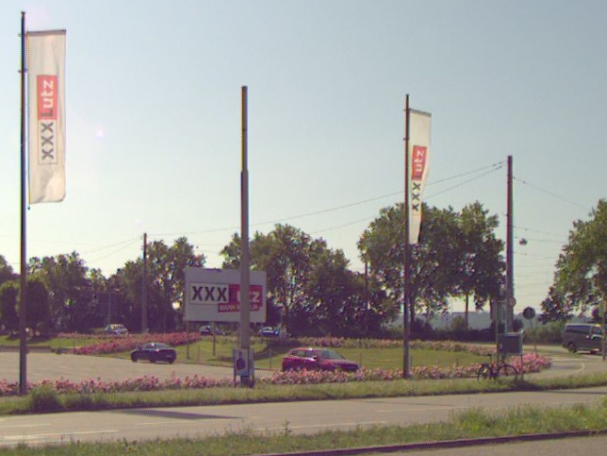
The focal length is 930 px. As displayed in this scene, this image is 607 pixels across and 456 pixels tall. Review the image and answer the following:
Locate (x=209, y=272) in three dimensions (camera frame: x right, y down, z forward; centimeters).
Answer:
(-789, 353, 7682)

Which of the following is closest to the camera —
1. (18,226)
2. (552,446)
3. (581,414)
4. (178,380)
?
(552,446)

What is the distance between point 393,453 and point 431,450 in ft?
1.89

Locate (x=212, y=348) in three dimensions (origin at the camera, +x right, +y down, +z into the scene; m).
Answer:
(-7.49, 9.45, 74.84)

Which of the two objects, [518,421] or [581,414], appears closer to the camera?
[518,421]

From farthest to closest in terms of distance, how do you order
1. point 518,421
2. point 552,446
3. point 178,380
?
point 178,380 → point 518,421 → point 552,446

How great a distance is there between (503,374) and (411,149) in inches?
383

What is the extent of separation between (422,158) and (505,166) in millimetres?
24318

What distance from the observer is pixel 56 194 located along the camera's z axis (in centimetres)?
2792

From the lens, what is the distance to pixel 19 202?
2767cm

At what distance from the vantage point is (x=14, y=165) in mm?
27478

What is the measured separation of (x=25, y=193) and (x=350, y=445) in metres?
19.6

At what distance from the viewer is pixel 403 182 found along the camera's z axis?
3763 cm

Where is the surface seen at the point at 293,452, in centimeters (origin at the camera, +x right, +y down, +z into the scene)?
(-11, 230, 981)

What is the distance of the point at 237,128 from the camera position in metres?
32.1

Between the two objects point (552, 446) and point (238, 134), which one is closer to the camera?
point (552, 446)

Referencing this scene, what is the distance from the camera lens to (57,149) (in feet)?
91.9

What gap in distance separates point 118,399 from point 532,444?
14.0 metres

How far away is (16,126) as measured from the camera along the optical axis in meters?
27.8

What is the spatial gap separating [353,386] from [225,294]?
5016cm

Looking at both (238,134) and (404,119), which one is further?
(404,119)

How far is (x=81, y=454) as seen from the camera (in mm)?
8628

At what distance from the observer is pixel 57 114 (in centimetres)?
2810
